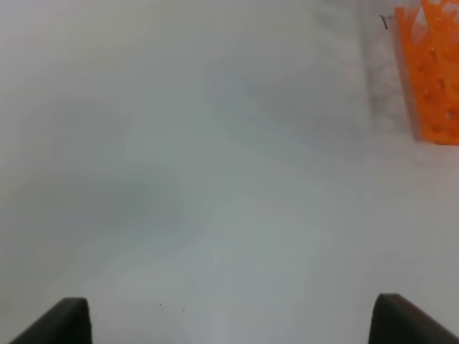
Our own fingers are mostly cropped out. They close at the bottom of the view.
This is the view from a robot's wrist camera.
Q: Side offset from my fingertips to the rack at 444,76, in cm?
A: Right 18.3cm.
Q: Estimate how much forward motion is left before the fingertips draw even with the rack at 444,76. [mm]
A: 331mm.
